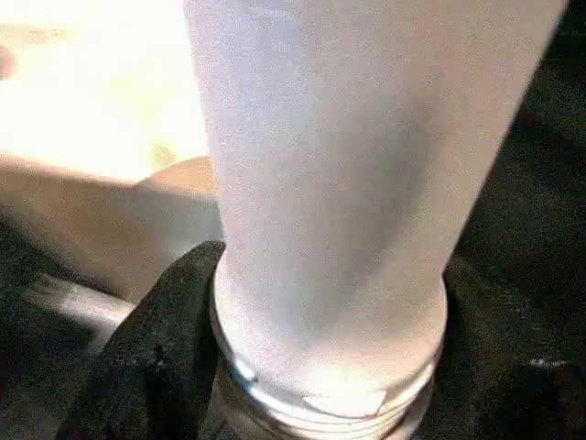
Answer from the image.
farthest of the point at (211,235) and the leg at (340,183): point at (211,235)
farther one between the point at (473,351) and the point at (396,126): point at (473,351)
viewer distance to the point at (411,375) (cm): 7.4
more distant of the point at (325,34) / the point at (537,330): point at (537,330)
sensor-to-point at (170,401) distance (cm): 6.4
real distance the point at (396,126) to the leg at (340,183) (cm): 1.0
